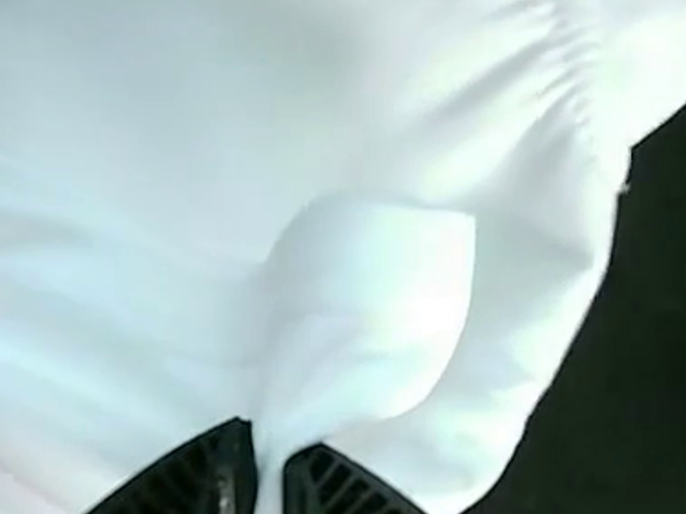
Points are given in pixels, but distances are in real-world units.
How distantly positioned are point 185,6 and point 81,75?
28 millimetres

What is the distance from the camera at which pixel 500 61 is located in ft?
0.627

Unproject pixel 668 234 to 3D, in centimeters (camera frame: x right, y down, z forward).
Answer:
(8.3, -0.6, 21.2)

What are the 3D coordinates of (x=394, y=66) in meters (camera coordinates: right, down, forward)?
(0.012, -0.043, 0.190)

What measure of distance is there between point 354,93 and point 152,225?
0.181ft

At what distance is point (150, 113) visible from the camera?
0.190m

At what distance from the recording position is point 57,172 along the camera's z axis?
0.189 m

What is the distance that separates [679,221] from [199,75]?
124 mm

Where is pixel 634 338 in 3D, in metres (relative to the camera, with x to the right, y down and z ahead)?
(0.076, 0.021, 0.216)

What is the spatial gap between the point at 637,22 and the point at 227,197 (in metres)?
0.101

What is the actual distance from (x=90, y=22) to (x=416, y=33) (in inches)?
2.87

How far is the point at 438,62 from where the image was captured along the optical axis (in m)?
0.190

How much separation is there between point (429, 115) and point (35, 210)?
3.62 inches

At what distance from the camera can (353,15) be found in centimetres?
18.9

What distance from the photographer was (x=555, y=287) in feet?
0.621

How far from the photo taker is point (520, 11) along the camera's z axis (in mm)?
191

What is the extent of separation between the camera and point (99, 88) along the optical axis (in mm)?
189

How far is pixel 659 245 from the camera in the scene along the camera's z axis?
8.37 inches
